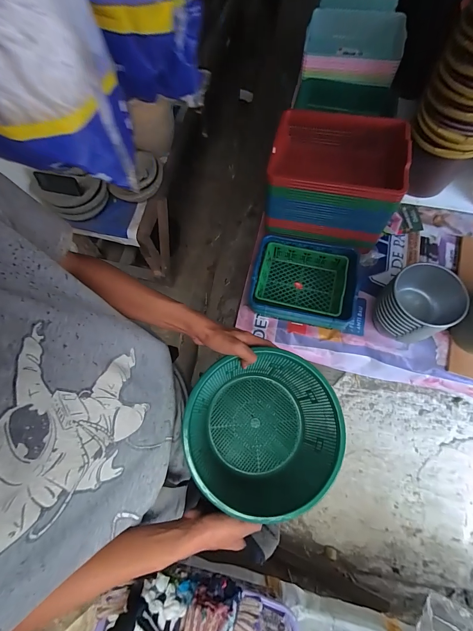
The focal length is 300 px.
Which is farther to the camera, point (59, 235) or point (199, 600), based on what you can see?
point (199, 600)

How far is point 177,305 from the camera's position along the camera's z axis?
0.49m

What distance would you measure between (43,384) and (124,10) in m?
0.29

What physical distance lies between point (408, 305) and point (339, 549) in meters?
0.96

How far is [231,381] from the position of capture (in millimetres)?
607

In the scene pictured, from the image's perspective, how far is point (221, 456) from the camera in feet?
1.88

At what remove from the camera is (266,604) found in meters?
0.66

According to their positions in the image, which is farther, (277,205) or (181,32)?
(277,205)

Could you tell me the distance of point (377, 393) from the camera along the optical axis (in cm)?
134.3

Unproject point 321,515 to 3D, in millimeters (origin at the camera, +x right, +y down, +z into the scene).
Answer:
(342, 799, 1187)

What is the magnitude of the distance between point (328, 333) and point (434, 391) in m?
0.69

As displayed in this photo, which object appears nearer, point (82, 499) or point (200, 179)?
point (82, 499)

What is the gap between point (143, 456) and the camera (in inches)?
16.37

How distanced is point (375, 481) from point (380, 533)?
17.7cm

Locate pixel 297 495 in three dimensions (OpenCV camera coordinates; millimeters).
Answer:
(97, 285, 470)

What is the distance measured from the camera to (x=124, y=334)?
424 millimetres

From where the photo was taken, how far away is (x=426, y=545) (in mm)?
1137

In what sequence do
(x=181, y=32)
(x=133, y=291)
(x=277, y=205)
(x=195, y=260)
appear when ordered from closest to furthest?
1. (x=181, y=32)
2. (x=133, y=291)
3. (x=277, y=205)
4. (x=195, y=260)

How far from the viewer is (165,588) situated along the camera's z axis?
624 mm

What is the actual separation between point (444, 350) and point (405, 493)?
64.7 cm

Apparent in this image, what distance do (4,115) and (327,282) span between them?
993mm

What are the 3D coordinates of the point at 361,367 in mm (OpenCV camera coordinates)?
(446, 186, 1058)

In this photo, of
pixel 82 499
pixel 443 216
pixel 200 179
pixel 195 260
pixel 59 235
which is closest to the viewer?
pixel 82 499
